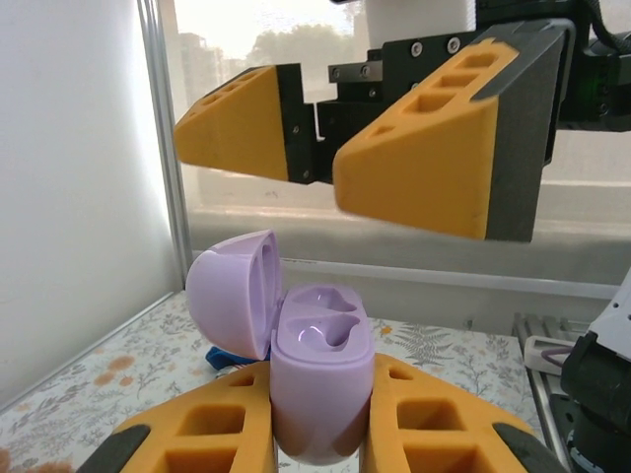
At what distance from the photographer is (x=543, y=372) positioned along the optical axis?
0.579m

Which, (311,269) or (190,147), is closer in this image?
(190,147)

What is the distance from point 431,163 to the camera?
9.0 cm

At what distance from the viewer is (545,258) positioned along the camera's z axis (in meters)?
0.740

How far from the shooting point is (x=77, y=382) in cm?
59.9

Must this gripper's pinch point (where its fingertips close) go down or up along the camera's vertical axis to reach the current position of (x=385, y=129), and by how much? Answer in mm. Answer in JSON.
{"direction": "up", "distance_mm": 61}

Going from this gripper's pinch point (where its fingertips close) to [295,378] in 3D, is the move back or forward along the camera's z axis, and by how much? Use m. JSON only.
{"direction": "back", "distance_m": 0.026}

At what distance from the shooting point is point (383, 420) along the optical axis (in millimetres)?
64

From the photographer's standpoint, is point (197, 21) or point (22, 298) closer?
point (22, 298)

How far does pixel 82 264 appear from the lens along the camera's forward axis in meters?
0.704

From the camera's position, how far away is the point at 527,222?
0.368ft

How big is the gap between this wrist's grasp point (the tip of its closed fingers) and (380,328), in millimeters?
654

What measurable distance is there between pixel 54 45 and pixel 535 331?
95.2 cm

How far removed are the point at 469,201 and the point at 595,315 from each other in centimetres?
81.9

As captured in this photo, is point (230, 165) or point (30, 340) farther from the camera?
point (30, 340)

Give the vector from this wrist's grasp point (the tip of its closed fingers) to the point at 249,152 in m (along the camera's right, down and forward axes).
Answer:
(-0.032, -0.076, 0.095)

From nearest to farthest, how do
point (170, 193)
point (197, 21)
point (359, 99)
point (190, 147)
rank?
1. point (190, 147)
2. point (359, 99)
3. point (197, 21)
4. point (170, 193)

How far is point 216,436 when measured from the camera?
60 millimetres

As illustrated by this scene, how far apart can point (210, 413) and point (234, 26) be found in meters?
0.848

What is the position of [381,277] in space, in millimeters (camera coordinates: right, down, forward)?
(152, 88, 844)

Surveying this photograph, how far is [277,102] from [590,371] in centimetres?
40.5

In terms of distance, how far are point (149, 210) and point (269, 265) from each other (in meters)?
0.843

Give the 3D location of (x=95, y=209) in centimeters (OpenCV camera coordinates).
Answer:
(-40.4, -5.1, 72.1)

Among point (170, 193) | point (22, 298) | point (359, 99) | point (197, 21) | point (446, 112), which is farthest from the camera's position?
point (170, 193)

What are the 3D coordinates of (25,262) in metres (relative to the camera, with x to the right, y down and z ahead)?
(-0.453, 0.041, 0.608)

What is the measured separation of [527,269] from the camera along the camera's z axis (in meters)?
0.753

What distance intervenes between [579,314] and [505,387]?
0.294 m
